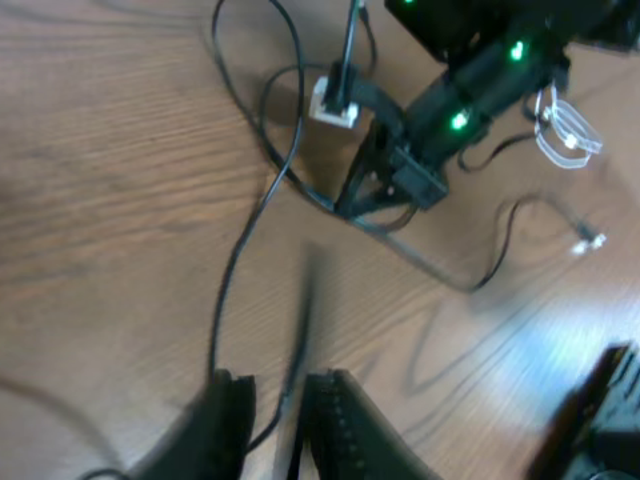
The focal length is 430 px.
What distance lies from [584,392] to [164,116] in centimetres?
59.1

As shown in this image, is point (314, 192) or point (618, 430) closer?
point (314, 192)

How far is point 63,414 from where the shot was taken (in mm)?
265

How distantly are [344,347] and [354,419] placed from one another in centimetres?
33.7

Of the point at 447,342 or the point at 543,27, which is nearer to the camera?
the point at 543,27

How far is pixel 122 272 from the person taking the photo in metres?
0.318

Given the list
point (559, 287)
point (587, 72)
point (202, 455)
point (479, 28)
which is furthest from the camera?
point (587, 72)

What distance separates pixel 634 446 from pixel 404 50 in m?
0.551

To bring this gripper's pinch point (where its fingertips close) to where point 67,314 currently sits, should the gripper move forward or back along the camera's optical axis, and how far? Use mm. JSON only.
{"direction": "forward", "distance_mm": 192}

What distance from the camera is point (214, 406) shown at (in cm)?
7.5

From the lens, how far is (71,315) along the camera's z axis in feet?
0.946

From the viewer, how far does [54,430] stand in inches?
10.23

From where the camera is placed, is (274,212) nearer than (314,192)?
Yes

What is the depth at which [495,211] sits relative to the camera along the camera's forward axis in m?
0.614

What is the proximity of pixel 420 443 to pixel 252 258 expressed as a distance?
9.12 inches

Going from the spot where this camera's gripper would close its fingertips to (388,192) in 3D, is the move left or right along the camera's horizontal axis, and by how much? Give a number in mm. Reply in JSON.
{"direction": "right", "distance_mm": 69}

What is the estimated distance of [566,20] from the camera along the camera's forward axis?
0.902ft

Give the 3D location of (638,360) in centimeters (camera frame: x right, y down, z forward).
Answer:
(42.5, 16.2, 61.6)

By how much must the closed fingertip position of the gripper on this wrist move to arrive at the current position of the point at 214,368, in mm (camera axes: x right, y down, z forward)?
(-73, 66, 235)

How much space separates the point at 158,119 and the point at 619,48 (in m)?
0.346

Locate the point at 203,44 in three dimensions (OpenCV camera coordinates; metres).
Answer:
(-0.123, -0.206, 0.445)

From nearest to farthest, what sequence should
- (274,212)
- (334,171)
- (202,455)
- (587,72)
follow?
(202,455) < (274,212) < (334,171) < (587,72)

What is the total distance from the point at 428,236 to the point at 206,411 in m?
0.471

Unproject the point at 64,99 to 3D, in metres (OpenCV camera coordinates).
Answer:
(-0.214, -0.118, 0.343)

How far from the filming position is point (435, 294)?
1.611 feet

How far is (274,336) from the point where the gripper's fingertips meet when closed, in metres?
0.278

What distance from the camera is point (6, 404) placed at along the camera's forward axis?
0.250 metres
